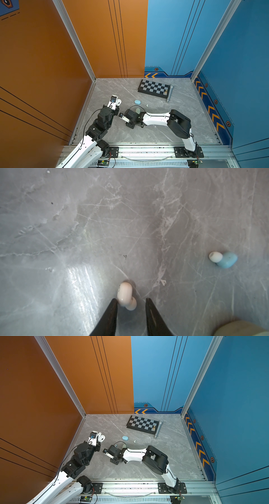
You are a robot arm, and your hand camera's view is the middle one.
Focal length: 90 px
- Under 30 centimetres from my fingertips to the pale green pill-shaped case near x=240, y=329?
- Yep
